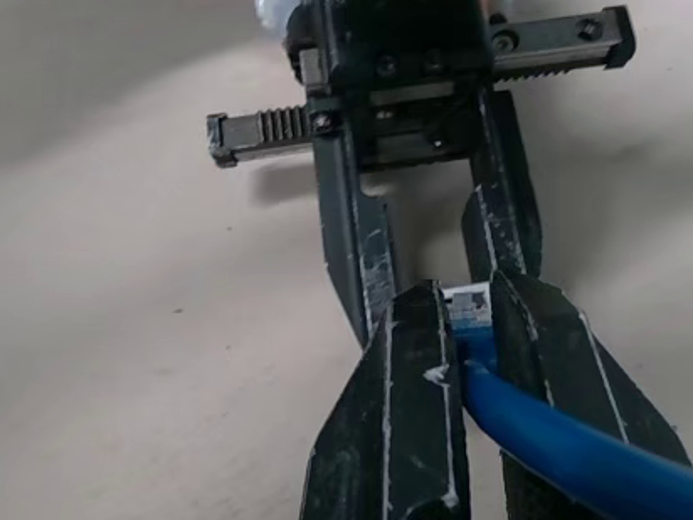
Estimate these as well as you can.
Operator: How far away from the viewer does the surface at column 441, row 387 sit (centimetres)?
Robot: 6.8cm
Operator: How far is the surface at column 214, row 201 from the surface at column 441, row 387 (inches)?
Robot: 5.2in
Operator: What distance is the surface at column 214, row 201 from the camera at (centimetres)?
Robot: 18.7cm
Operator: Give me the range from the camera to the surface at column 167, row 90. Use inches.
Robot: 8.2in
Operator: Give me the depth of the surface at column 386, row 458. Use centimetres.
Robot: 6.2cm
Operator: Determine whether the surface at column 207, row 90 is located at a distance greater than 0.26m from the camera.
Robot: no
